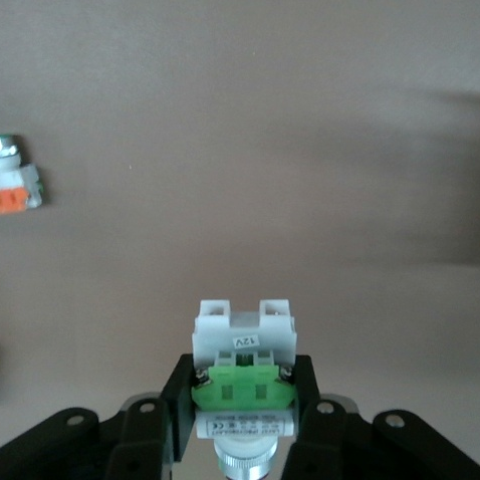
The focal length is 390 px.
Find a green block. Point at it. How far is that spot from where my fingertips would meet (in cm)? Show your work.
Where the fingertips would meet: at (244, 390), depth ≈ 16.4 cm
Green block: at (242, 389), depth ≈ 13.5 cm
Ahead = object depth − fingertip depth = 13.5 − 16.4 = -2.9 cm
Right of the fingertips ≈ 0.1 cm
Down from the fingertips ≈ -1.2 cm
Distance = √(ahead² + right² + down²) = √((-2.9)² + 0.1² + (-1.2)²) = 3.1 cm
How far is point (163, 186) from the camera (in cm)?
36.0
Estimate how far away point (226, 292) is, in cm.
40.7
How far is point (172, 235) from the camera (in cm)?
37.8
